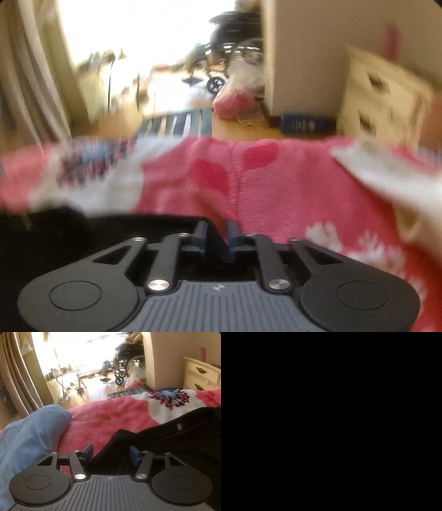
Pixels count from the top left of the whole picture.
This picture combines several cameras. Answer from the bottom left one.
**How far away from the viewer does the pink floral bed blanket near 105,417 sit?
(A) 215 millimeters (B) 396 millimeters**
(A) 215 millimeters

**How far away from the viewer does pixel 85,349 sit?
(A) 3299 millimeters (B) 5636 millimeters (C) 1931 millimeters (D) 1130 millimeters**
(C) 1931 millimeters

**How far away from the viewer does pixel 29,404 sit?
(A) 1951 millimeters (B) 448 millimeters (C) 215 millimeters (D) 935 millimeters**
(D) 935 millimeters

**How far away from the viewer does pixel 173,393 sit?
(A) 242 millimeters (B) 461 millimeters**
(A) 242 millimeters

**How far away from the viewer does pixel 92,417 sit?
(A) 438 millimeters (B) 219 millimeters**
(B) 219 millimeters

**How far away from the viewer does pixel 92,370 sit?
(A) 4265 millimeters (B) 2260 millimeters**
(B) 2260 millimeters

